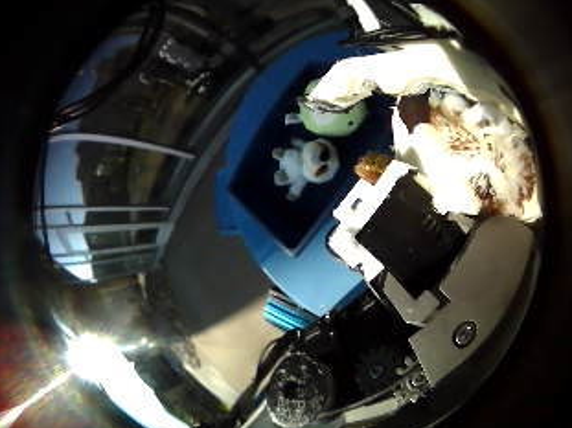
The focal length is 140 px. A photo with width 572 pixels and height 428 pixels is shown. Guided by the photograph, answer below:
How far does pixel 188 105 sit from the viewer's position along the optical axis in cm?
138.6

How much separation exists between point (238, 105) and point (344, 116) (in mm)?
1560

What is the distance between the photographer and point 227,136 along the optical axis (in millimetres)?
1483

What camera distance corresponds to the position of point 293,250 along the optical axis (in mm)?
251

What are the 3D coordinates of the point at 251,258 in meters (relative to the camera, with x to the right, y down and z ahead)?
(-0.351, 0.444, 1.353)

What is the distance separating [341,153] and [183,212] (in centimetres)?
251.7

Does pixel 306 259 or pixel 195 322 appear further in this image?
pixel 195 322

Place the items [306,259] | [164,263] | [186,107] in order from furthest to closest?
[164,263] → [186,107] → [306,259]

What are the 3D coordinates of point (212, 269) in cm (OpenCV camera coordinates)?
(-98.6, 74.1, 167.6)

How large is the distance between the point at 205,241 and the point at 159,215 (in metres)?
1.26

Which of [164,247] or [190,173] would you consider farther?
[164,247]

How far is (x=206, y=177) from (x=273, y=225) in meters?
1.77

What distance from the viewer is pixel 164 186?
1.77 m

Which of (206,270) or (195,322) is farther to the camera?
(195,322)

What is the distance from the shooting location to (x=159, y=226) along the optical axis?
6.231ft

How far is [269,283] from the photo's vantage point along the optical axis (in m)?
1.27

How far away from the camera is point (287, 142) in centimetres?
34.5

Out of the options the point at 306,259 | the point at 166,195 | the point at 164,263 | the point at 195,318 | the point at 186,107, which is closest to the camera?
the point at 306,259

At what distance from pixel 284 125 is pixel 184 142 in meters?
1.91

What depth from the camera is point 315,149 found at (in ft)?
0.79

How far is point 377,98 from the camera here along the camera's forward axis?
0.21m

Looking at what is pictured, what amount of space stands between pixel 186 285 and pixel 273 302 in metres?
2.76

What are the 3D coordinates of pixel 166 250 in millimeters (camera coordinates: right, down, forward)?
(-2776, 858, 2566)
